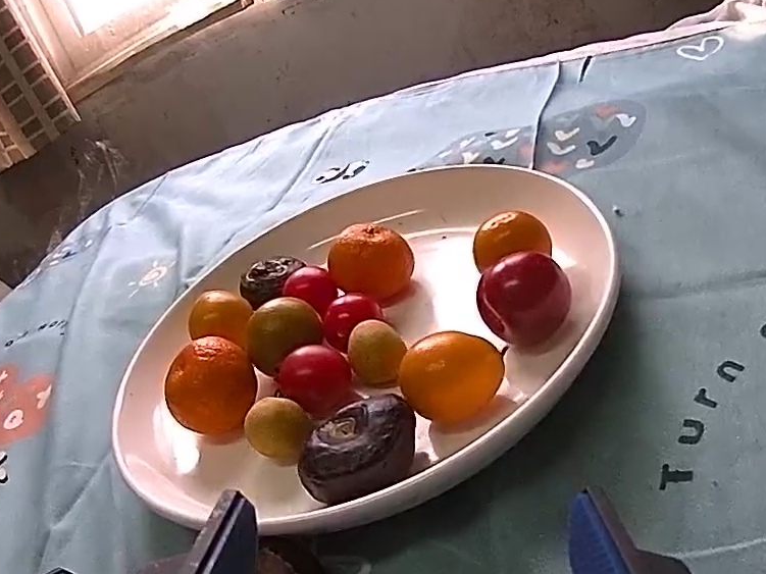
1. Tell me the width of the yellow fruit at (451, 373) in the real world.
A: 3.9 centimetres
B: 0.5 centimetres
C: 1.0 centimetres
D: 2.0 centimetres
A: 3.9 centimetres
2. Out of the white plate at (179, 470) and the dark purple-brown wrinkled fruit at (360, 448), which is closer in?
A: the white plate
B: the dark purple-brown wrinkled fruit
B: the dark purple-brown wrinkled fruit
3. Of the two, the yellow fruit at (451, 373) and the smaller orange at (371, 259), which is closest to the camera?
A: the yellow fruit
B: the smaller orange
A: the yellow fruit
